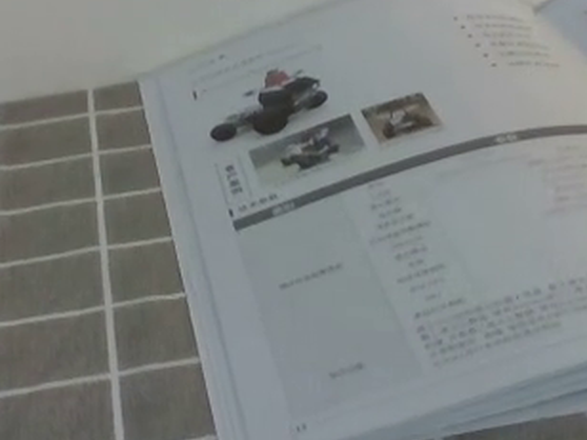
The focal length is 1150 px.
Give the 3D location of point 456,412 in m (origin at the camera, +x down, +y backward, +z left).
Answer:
(0.059, -0.353, -0.050)

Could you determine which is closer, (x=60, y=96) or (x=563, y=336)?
(x=563, y=336)

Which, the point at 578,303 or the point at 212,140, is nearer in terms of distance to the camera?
the point at 578,303

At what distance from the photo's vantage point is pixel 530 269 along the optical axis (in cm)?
38.9

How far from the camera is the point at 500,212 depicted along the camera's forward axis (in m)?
0.418

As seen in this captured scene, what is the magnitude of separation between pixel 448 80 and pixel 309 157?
0.073 metres

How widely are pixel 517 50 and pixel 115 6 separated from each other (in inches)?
7.50

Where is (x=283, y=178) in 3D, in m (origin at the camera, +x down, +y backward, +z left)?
(-0.017, -0.470, 0.004)

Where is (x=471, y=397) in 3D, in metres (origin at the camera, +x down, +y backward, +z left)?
(0.054, -0.352, -0.054)

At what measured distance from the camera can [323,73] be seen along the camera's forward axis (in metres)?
0.527

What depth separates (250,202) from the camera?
0.462m

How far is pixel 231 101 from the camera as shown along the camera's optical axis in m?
0.531

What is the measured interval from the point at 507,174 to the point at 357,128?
2.95 inches

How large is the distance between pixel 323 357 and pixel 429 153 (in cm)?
11.4

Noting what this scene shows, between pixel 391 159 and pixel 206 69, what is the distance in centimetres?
13.9

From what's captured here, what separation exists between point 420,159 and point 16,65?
0.217m

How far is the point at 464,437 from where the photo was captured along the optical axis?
35.6cm

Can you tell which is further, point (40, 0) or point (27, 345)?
point (40, 0)

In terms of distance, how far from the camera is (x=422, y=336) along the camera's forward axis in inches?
14.80

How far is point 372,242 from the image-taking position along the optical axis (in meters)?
0.420

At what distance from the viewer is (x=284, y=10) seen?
1.883ft
